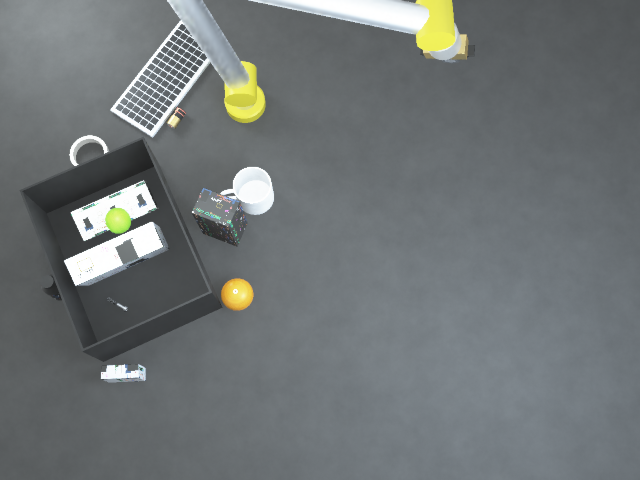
In this picture, how far from the camera is the spot at pixel 529,428 (m)? Leave out the unit.
=> 1.90
From where this photo was taken, how far away is the box at 123,373 (m)? Leave out the unit.
=> 1.88
Distance from the box at 123,373 to the mug at 252,190 (m)? Leave out the unit.
=> 0.53
Range to the mug at 252,190 (m)? Leave out the unit.
=> 2.06
